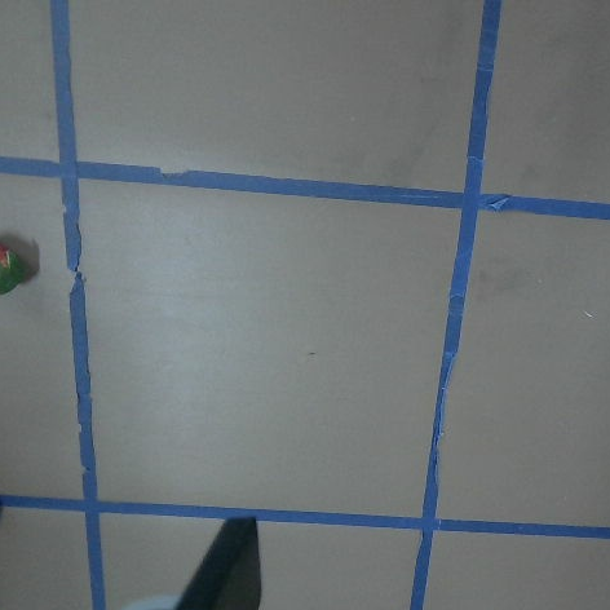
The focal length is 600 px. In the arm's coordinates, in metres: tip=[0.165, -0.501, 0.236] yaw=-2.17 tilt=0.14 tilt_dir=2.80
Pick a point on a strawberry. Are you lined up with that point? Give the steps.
Strawberry: at (0, 270)
Going straight down, the gripper lands at: (400, 313)
Gap right in the picture ≈ -0.234 m
Gap up in the picture ≈ 0.041 m
Picture right, in the arm's axes = (cos(yaw), sin(yaw)) = (cos(-2.17), sin(-2.17)) = (-0.564, -0.826)
Picture up, in the arm's axes = (-sin(yaw), cos(yaw)) = (0.826, -0.564)
Move = gap right × picture right + gap up × picture up = -0.234 × (-0.564, -0.826) + 0.041 × (0.826, -0.564) = (0.166, 0.170) m
New position = tip + move = (0.165, -0.501) + (0.166, 0.170) = (0.331, -0.331) m
Distance to move = √(0.166² + 0.170²) = 0.238 m
Lined up (within 0.02 m)? 0.238 ≥ 0.02, so no
